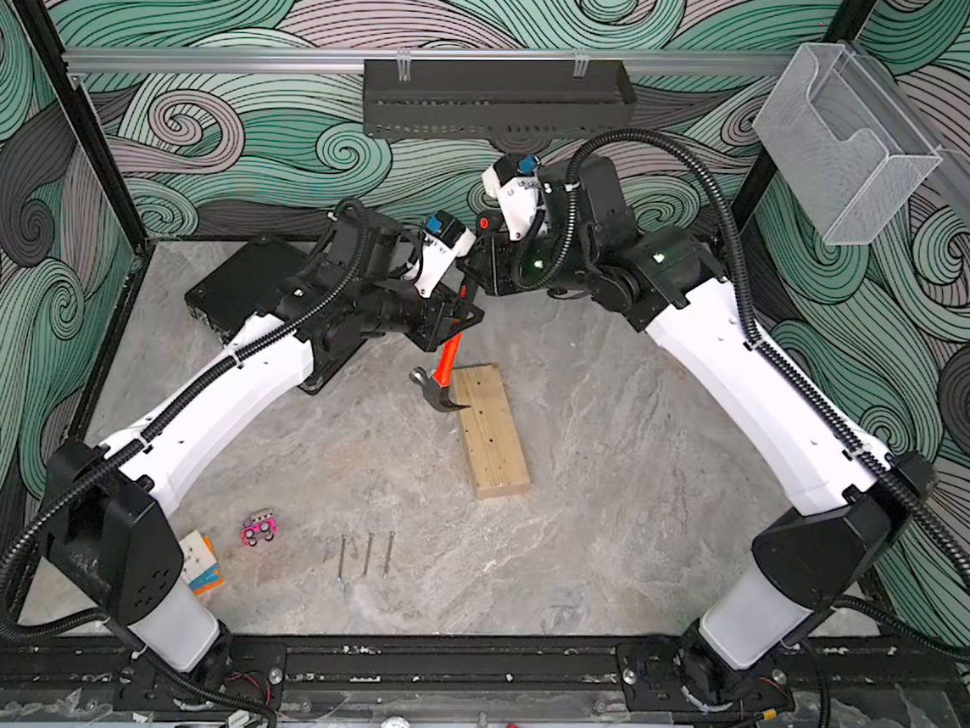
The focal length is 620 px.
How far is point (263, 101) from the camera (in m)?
1.054
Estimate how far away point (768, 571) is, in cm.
49.6
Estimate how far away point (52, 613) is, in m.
0.796
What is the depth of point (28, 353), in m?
0.926
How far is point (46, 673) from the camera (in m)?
0.761
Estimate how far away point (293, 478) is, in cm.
91.9
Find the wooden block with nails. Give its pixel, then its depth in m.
(498, 462), 0.891 m
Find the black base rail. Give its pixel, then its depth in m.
(53, 674), 0.764 m
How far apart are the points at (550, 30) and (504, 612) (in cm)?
83.7
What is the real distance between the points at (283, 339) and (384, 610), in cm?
47.3
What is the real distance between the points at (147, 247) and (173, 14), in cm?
48.7
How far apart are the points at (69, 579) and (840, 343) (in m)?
1.063
